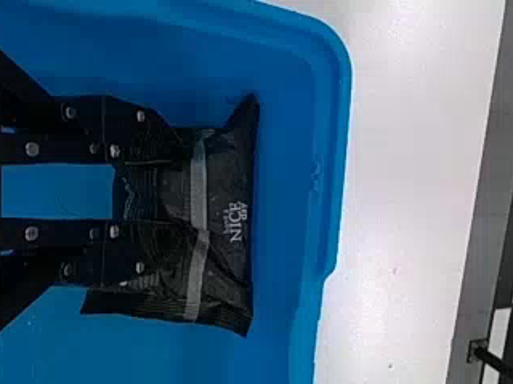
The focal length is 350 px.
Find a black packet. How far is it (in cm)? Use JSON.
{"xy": [161, 293], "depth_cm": 18.3}
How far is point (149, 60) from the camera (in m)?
0.166
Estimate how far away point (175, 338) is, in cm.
22.6
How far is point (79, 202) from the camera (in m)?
0.188
